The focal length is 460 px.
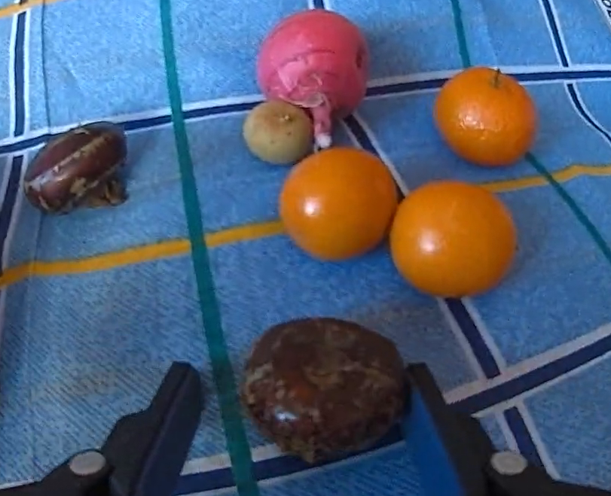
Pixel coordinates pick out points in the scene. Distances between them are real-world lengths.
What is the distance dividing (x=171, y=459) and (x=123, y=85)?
0.176 m

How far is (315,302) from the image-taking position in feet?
0.473

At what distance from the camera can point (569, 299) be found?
0.483 feet

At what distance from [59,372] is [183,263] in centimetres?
5.5

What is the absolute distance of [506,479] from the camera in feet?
0.226

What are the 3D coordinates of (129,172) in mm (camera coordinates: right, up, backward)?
(-73, 31, -180)

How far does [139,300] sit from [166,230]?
3.0 centimetres

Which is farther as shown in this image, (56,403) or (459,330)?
(459,330)

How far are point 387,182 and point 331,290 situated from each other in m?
0.039

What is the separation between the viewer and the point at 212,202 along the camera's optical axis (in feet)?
0.556

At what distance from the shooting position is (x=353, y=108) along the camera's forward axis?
0.649ft

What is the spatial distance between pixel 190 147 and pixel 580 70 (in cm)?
24.6

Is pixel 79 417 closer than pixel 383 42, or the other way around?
pixel 79 417

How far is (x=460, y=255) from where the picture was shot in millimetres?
131

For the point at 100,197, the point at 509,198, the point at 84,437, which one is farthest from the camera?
the point at 509,198

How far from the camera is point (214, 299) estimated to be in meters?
0.143

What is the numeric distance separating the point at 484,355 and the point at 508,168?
10.0 cm

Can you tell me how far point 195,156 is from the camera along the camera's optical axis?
188 millimetres

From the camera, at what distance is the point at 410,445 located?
100 millimetres

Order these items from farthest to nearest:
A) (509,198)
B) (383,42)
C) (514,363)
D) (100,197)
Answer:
(383,42), (509,198), (100,197), (514,363)

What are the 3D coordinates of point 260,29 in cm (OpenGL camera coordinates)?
(-2.2, 10.9, -21.1)

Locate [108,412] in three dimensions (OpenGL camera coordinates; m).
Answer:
(-0.055, -0.046, -0.114)
